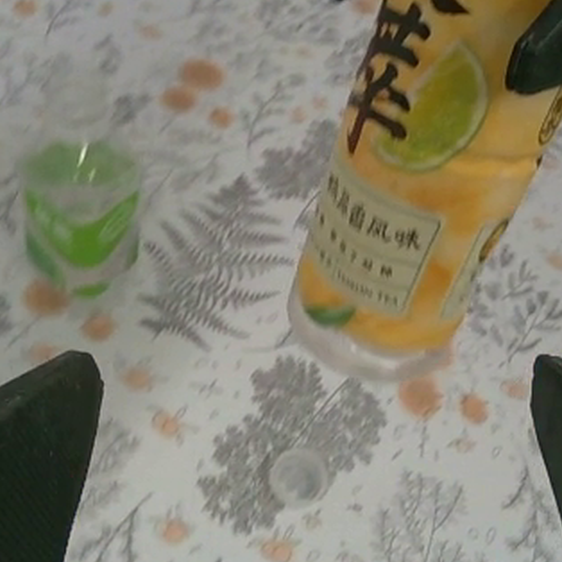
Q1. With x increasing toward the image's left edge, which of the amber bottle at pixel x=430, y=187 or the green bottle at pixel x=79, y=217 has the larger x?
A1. the green bottle

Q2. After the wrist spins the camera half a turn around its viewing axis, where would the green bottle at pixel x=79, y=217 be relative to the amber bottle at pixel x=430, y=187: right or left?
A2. right

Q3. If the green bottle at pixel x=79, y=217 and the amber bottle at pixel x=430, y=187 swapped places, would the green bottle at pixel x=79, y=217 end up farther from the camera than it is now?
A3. no

